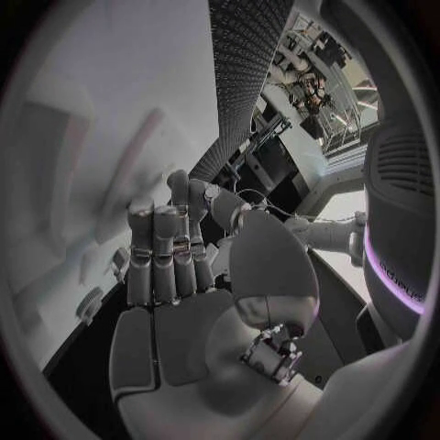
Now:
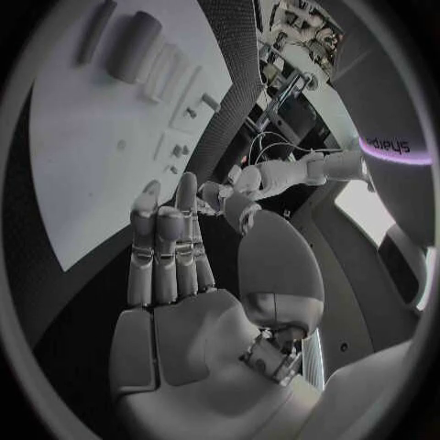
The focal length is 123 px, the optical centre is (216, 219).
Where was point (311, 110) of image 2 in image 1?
[282, 149]
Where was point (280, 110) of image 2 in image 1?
[257, 153]
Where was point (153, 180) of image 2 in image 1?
[93, 289]
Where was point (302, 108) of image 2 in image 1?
[280, 154]
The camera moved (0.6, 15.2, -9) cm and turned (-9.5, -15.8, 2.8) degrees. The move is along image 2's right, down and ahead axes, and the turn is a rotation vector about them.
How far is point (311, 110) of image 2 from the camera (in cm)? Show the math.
Match in image 1: (282, 149)
Lens distortion: too large to triangulate
Depth ≈ 168.7 cm
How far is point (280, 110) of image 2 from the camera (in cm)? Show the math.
Match in image 1: (257, 153)
Lens distortion: too large to triangulate
Depth ≈ 83.6 cm
